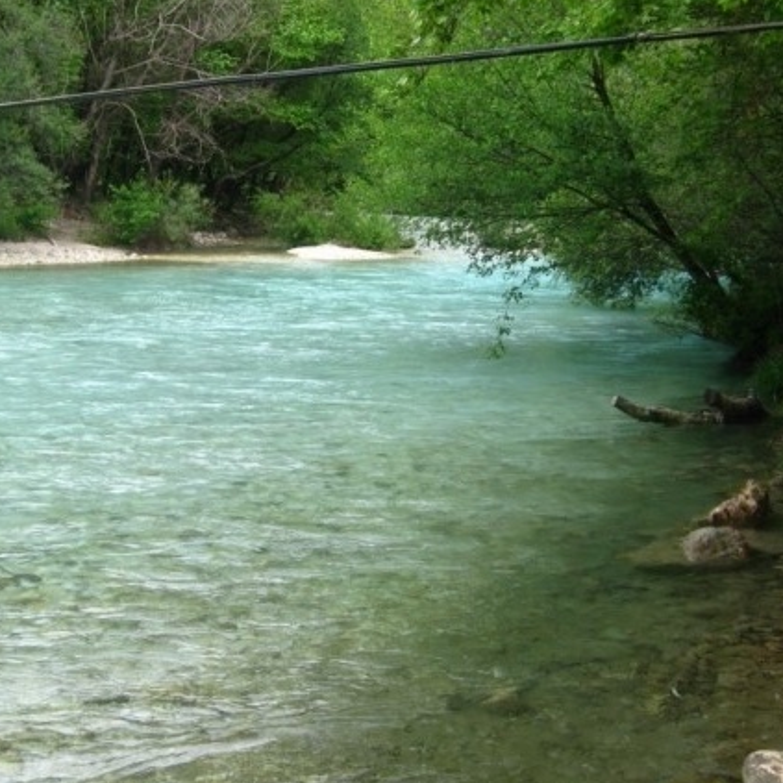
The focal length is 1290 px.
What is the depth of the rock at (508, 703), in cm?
605.1
